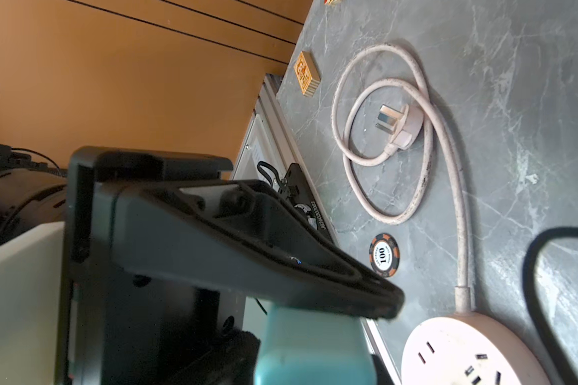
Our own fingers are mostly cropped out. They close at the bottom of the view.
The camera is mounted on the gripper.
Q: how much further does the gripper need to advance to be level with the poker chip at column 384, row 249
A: 207 mm
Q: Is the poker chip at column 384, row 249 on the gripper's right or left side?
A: right
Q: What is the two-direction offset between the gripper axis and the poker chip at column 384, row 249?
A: right: 69 mm, down: 114 mm
